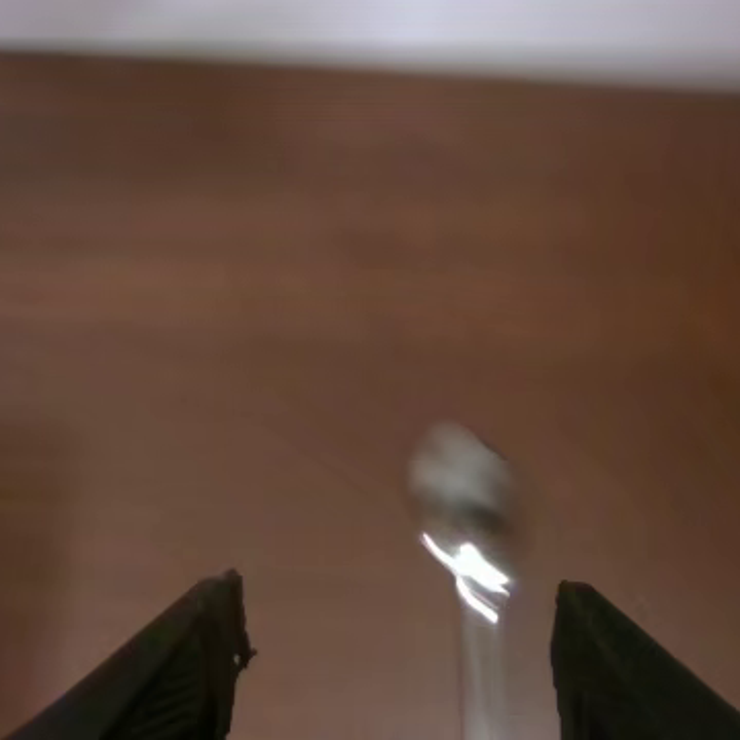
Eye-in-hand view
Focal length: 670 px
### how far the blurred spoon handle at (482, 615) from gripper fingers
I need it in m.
About 0.229 m

